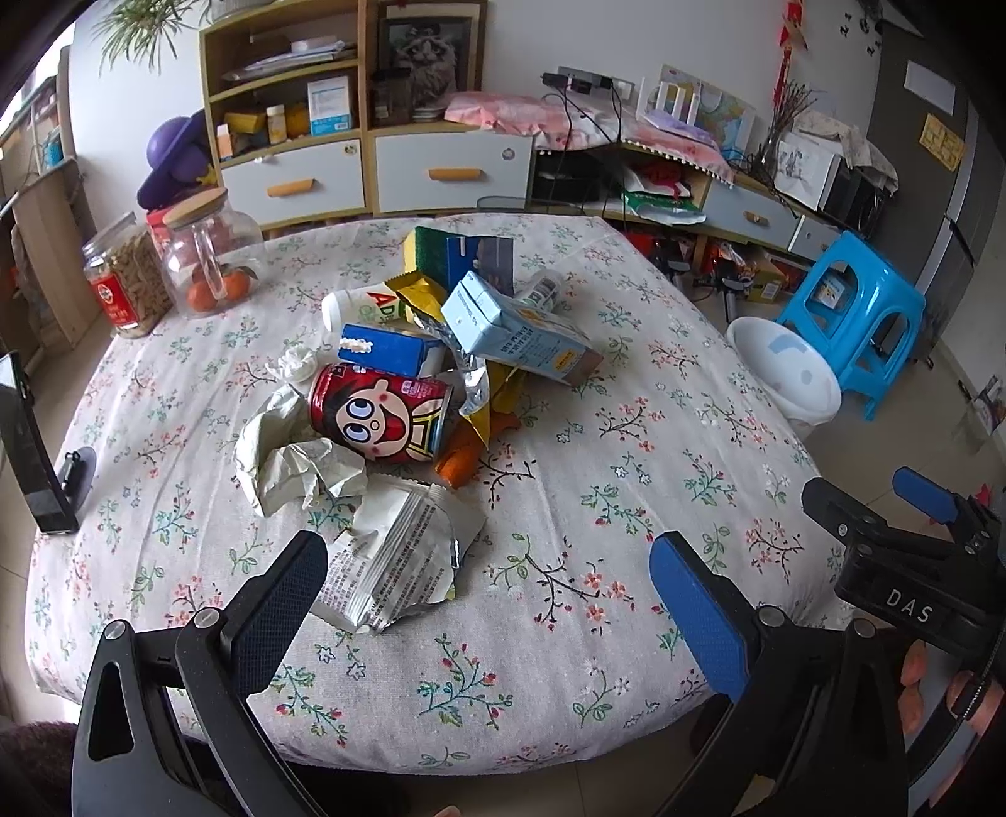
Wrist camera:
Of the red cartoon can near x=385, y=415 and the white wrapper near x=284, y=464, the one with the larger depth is the red cartoon can.
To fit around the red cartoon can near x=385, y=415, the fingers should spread 5.0 cm.
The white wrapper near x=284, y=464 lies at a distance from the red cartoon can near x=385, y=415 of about 6.1 cm.
